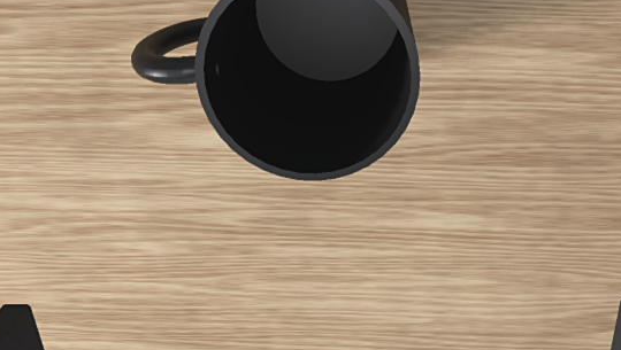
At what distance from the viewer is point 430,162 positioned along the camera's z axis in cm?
34.3

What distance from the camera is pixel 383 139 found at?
0.740 ft

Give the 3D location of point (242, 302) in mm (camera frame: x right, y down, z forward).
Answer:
(-42, 80, 398)

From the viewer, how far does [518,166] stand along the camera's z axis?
0.339 m

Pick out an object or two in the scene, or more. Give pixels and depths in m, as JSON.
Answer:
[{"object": "mug", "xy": [301, 57], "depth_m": 0.319}]

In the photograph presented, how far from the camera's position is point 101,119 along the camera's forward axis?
1.147 feet

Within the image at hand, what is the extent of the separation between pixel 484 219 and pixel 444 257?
3.4cm

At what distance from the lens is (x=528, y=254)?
0.364 metres

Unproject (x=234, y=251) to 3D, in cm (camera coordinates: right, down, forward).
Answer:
(-4.5, 4.6, 38.1)

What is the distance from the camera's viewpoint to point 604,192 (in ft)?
1.120

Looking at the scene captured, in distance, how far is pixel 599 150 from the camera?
0.331m

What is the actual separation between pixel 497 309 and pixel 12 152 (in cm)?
29.7

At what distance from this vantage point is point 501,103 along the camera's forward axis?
12.76 inches
